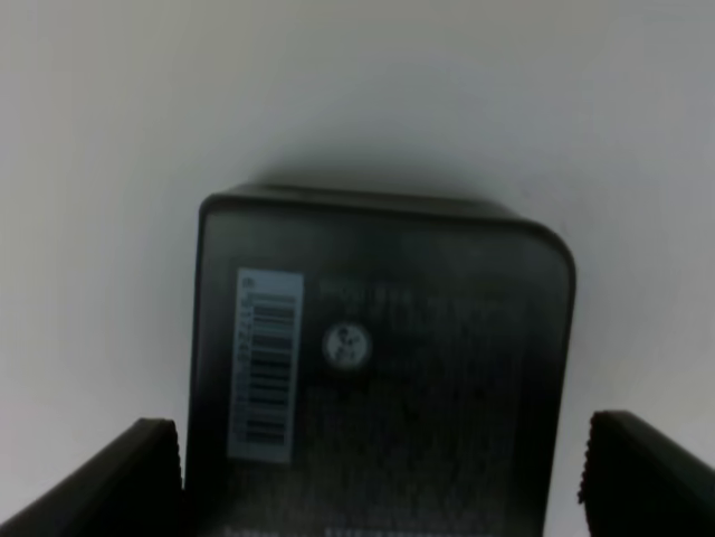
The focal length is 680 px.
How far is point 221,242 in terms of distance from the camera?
0.364 feet

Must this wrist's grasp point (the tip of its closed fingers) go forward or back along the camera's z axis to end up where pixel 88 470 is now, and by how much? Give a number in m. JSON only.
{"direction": "back", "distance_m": 0.025}

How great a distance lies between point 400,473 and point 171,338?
6.0cm

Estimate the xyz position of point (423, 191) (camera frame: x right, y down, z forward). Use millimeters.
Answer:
(13, -17, 142)

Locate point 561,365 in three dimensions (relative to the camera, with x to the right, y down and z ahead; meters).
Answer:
(0.033, 0.016, 0.115)

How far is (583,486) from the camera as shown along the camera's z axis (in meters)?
0.125

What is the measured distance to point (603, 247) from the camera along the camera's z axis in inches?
5.66

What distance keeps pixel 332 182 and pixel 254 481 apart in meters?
0.061

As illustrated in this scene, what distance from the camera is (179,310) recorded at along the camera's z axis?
0.145 metres

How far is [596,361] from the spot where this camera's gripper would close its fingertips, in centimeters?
5.5

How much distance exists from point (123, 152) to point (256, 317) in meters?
0.051

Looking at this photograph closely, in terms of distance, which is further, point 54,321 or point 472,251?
point 54,321

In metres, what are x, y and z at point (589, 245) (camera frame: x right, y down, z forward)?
(0.048, -0.006, 0.143)

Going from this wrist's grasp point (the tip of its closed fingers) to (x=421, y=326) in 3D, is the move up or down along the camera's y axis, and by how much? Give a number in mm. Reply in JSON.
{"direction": "up", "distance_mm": 21}

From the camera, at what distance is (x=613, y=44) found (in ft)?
0.444

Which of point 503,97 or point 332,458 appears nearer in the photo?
point 332,458

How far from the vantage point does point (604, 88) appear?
0.137m

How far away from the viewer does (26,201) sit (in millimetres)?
140

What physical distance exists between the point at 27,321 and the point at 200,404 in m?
0.054

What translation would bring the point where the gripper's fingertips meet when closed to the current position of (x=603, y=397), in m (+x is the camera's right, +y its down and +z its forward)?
(0.050, -0.003, 0.027)

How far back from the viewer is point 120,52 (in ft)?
0.440

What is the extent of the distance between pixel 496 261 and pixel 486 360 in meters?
0.017

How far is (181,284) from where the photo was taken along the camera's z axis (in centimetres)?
14.4

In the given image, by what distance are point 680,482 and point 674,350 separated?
62mm

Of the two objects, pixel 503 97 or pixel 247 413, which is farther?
pixel 503 97
